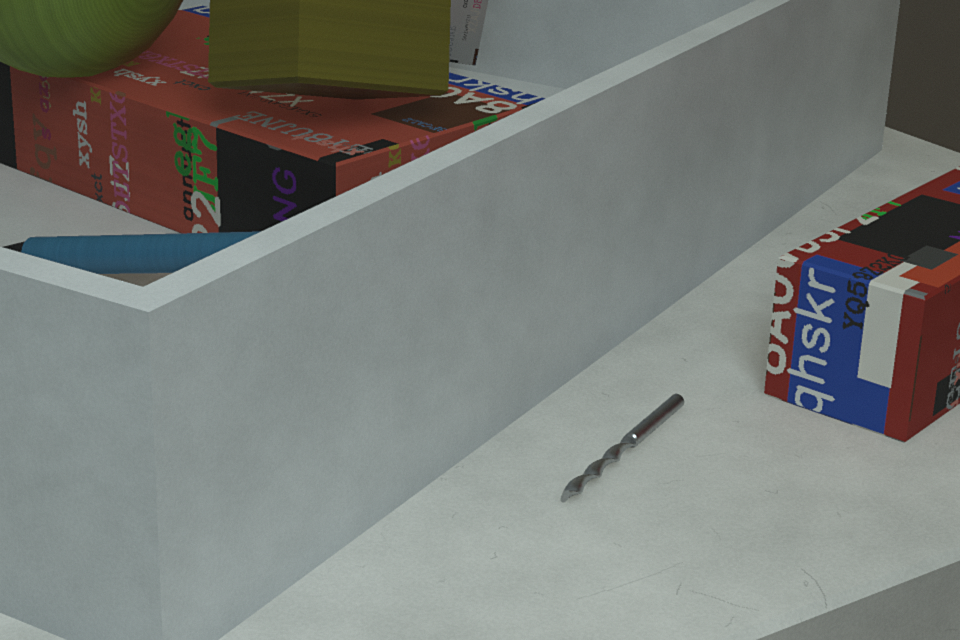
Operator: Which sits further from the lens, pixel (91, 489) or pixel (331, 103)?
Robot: pixel (331, 103)
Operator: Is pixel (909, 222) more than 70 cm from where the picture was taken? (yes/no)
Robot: no
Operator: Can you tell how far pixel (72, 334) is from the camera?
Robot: approx. 32.6 cm
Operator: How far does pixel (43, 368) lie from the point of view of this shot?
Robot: approx. 33.3 cm
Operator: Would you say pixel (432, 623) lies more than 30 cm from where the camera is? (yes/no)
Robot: yes
